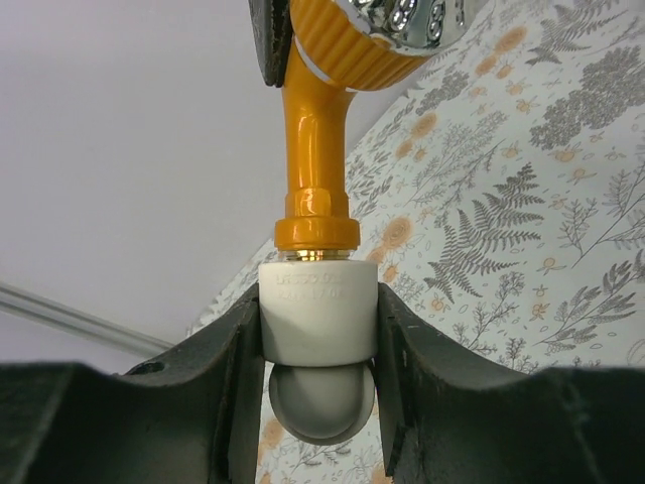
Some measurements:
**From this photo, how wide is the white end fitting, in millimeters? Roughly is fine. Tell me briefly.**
About 33 mm, judging by the image.

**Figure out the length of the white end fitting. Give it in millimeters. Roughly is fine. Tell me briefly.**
I make the white end fitting about 54 mm.

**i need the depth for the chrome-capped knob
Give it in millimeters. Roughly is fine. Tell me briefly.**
The chrome-capped knob sits about 84 mm away.

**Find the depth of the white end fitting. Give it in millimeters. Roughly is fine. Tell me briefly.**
I'd estimate 112 mm.

